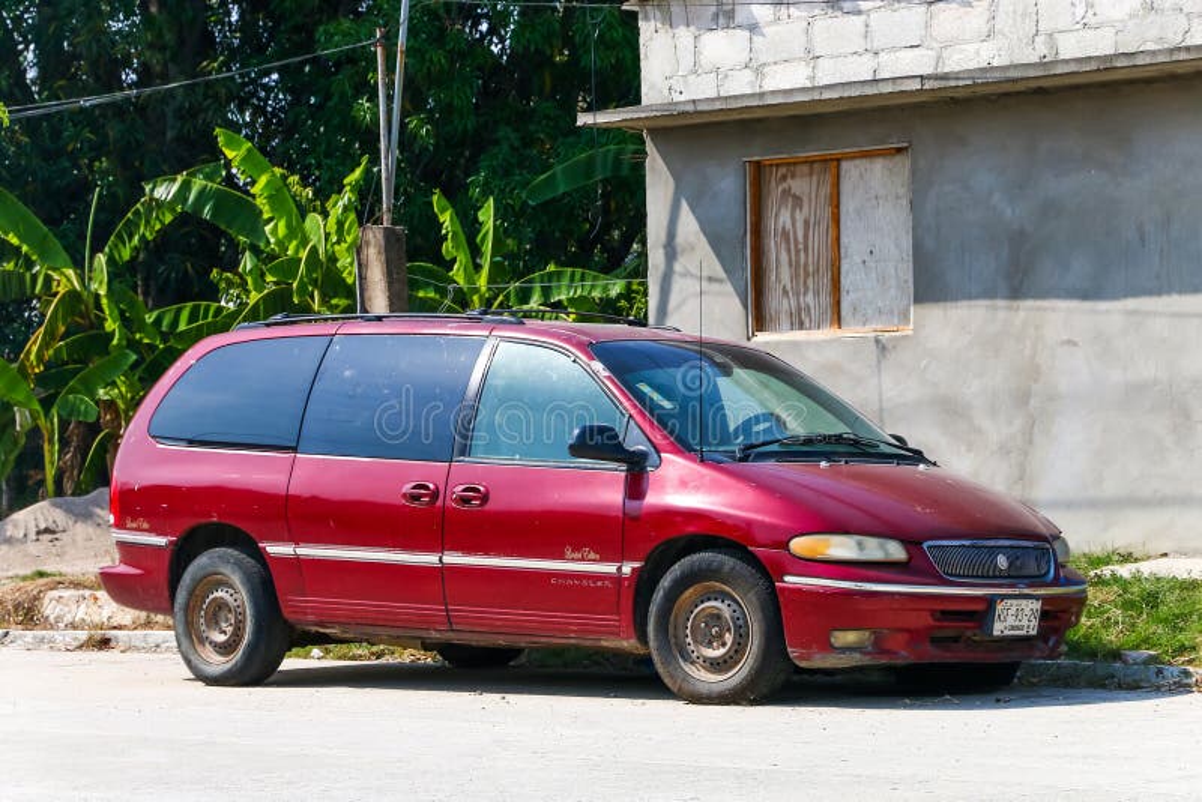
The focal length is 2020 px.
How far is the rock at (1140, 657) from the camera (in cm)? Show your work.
Opposite edges: (1118, 657), (1158, 658)
Physical size: about 20.4 cm
Size in the image = sqrt((1158 - 1118)^2 + (658 - 657)^2) = 40 px
Depth = focal length * physical size / size in the image = 2020 * 20.4 / 40 = 1030.2 cm
